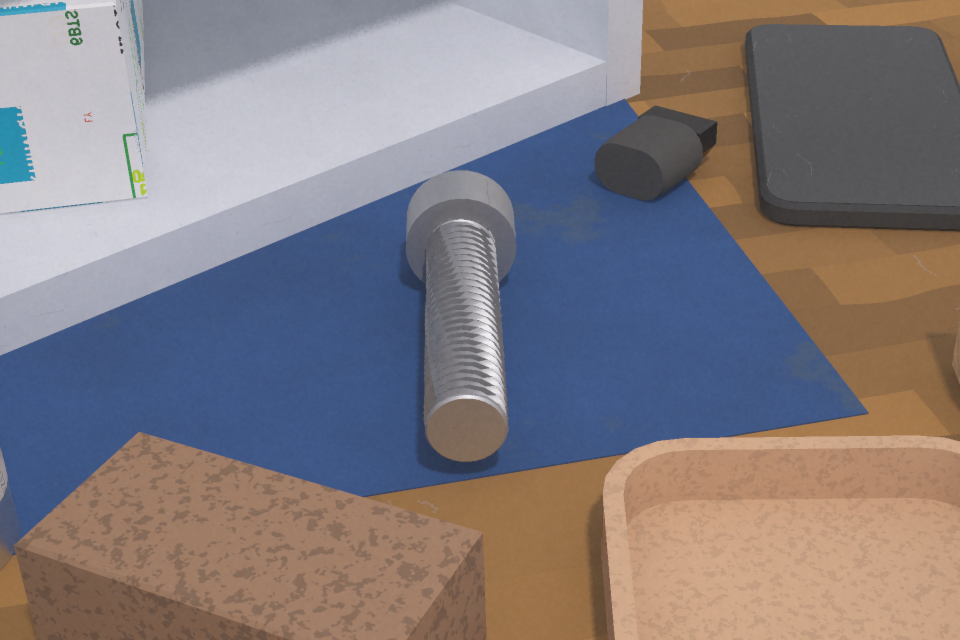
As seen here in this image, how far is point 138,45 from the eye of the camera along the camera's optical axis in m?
0.50

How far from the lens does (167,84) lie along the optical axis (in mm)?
513

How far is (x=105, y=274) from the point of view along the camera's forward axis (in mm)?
414

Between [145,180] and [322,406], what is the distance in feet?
0.35

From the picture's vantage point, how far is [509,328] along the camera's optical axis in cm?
40.6

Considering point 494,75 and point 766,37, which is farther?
point 766,37

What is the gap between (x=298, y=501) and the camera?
0.29 m

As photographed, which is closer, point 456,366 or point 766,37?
point 456,366

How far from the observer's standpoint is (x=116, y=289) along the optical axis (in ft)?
1.37

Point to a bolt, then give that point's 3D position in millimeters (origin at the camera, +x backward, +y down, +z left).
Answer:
(462, 309), at (-369, -3, 4)

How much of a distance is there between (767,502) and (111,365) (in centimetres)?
17.7

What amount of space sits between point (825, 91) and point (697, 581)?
9.96 inches

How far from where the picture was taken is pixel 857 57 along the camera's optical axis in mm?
540

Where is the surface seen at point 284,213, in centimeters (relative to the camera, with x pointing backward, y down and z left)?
(-44.9, -3.2, 5.9)

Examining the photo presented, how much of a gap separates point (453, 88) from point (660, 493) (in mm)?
212

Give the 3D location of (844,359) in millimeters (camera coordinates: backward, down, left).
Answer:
(-389, 10, -96)

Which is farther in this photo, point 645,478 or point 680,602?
point 645,478

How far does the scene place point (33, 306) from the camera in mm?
402
